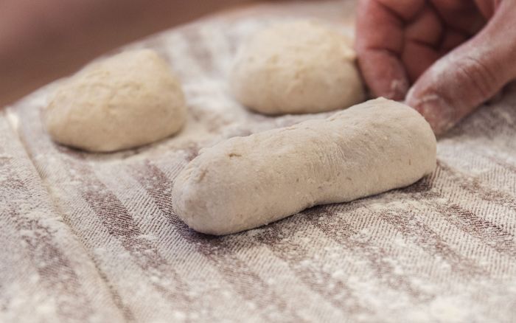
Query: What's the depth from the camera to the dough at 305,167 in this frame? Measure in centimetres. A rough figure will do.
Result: I'd estimate 38 centimetres.
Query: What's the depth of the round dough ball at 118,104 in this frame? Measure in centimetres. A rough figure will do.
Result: I'd estimate 45 centimetres.
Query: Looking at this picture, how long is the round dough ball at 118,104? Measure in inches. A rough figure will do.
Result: I'd put the round dough ball at 118,104 at 3 inches.
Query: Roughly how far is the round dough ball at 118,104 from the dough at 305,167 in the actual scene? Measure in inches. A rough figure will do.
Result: ~5 inches
